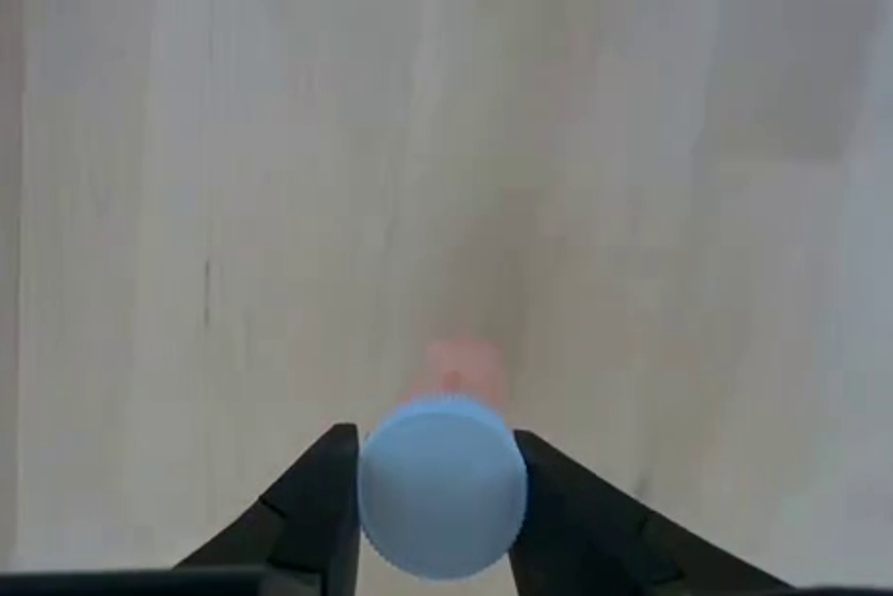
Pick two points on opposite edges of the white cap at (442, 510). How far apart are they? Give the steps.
Actual span ≈ 2.7 cm
Endpoints: (442, 396), (442, 579)
Span in the image = 579 - 396 = 183 px
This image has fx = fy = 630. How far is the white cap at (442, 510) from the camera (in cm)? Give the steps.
Depth = focal length × actual span / span in the image = 630 × 2.7 / 183 = 9.3 cm
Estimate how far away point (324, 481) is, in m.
0.08
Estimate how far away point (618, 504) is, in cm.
7.6
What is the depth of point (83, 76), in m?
0.22
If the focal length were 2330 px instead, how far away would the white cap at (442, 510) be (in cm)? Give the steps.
Depth = focal length × actual span / span in the image = 2330 × 2.7 / 183 = 34.4 cm
